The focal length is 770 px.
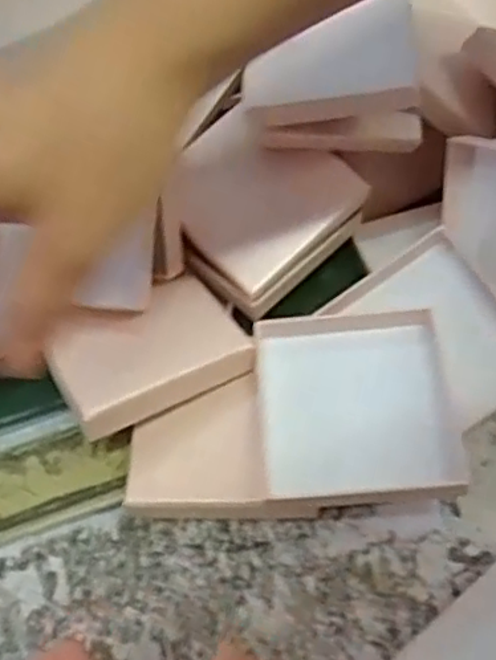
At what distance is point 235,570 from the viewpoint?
1.026 ft

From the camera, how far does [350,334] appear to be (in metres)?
0.339

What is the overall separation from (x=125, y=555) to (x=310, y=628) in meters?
0.074

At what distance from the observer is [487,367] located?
0.327 meters

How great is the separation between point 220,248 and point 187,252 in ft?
0.071

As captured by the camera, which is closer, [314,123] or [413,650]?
[413,650]

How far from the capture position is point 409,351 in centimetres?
33.6

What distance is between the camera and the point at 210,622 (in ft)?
1.002

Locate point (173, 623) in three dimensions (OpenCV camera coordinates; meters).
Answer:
(-0.028, 0.105, 0.305)

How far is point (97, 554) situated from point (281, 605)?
0.073m

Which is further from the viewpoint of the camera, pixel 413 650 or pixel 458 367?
pixel 458 367

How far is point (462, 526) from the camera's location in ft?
1.050

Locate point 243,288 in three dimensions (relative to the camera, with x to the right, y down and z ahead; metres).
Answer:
(-0.002, -0.020, 0.343)

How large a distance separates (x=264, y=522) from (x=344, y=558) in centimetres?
3.3

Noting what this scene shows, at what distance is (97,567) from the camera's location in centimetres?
31.4

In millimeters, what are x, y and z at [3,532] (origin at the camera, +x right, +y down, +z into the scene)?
(-97, 78, 322)

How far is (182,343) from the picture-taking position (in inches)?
12.81

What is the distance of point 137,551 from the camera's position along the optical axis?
0.316 metres

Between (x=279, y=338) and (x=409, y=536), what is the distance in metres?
0.093

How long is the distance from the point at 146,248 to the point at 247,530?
12.3cm
